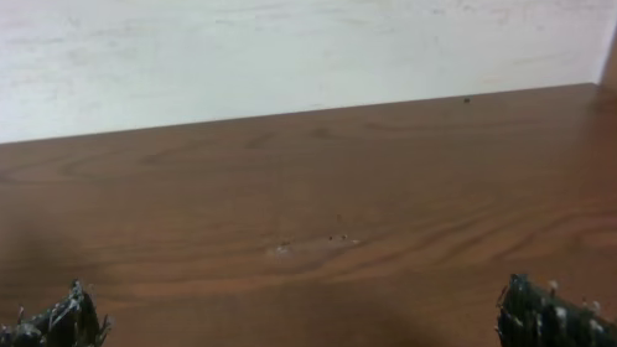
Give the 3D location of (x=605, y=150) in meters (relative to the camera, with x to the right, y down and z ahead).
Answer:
(0.335, -0.026, 0.466)

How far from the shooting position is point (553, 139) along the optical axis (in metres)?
0.49

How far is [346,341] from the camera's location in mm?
271

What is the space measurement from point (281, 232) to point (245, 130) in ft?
0.76

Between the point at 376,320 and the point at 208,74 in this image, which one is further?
the point at 208,74

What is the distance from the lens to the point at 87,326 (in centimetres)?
8.6

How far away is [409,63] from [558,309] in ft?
1.84

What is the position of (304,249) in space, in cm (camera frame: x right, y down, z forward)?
(-0.4, 6.6, 35.0)

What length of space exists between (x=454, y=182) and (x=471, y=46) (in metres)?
0.27

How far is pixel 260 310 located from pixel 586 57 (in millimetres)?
630

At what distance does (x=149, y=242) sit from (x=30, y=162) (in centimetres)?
27.7

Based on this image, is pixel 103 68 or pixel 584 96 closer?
pixel 103 68

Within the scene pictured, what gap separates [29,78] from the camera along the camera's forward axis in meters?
0.53

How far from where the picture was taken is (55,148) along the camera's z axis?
0.55 metres

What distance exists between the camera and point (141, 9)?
507mm

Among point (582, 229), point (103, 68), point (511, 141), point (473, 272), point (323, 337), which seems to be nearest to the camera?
point (323, 337)

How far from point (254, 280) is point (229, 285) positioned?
0.02 metres

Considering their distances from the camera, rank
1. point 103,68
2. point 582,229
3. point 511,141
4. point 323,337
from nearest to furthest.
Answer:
point 323,337
point 582,229
point 511,141
point 103,68

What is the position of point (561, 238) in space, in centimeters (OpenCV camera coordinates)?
(21.4, 5.5, 34.6)

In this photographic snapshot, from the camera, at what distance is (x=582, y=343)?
0.07 meters

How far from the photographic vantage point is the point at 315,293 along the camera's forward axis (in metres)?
0.31

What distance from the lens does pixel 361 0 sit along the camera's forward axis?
0.54m

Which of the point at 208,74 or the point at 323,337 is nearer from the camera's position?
the point at 323,337
